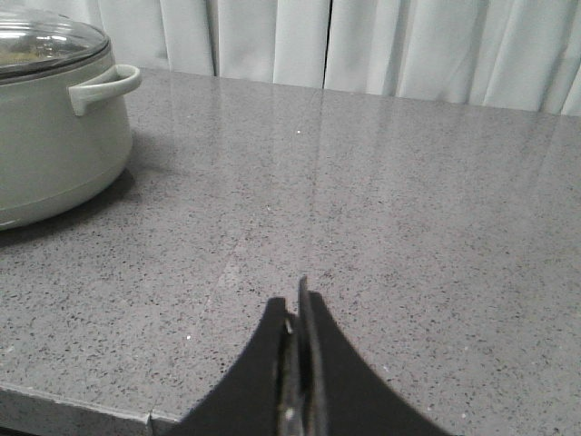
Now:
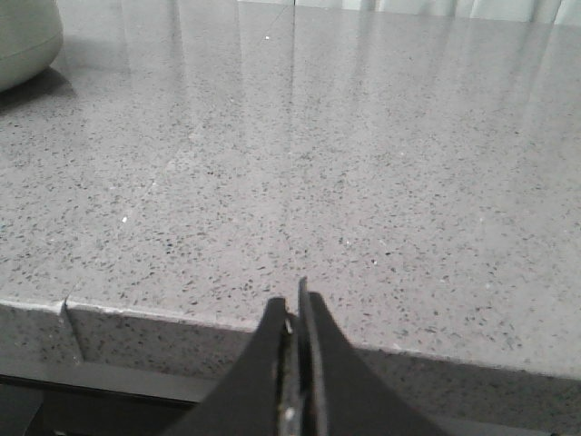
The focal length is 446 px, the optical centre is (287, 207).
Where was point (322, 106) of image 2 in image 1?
[343, 217]
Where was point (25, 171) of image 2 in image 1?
[110, 284]
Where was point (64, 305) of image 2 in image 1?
[150, 417]
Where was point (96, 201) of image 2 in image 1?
[166, 317]
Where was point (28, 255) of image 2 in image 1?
[121, 370]
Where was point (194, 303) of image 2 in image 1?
hidden
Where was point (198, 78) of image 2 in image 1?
[240, 182]
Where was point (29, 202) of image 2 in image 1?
[116, 316]
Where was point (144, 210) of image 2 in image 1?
[203, 328]
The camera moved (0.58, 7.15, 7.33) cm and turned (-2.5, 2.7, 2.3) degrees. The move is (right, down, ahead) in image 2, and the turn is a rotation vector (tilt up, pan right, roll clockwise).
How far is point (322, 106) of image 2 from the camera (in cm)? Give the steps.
Same point in image 1: (343, 217)
Lens distortion: small
Without the rotation = (343, 217) rotated by (2.5, -2.7, -2.3) degrees = (322, 196)
Disparity in y = 196 - 106 = 90 px
Pixels from centre = 196 - 207 = -11 px
Depth = (focal length * move down - pixels from centre * move ahead) / disparity = (446 * 7.15 - (-11) * 7.33) / 90 = (3188.9 - (-80.63)) / 90 = 3269.53 / 90 = 36.3 cm
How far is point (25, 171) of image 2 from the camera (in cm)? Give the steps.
Same point in image 1: (110, 284)
Lens distortion: small
Without the rotation = (110, 284) rotated by (2.5, -2.7, -2.3) degrees = (89, 273)
Disparity in y = 273 - 171 = 102 px
Pixels from centre = 273 - 207 = 66 px
Depth = (focal length * move down - pixels from centre * move ahead) / disparity = (446 * 7.15 - 66 * 7.33) / 102 = (3188.9 - 483.78) / 102 = 2705.12 / 102 = 26.5 cm
